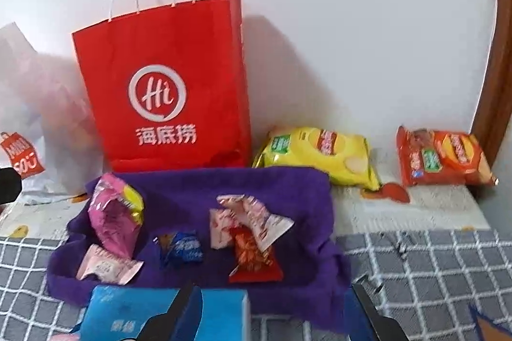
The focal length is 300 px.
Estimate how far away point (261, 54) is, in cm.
42.5
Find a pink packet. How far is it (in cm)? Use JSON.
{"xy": [111, 269], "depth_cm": 30.2}
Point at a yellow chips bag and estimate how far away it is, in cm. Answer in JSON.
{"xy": [337, 155], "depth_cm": 44.2}
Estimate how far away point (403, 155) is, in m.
0.464
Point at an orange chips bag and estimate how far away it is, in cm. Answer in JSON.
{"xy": [433, 157], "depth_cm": 44.0}
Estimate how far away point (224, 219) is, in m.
0.366
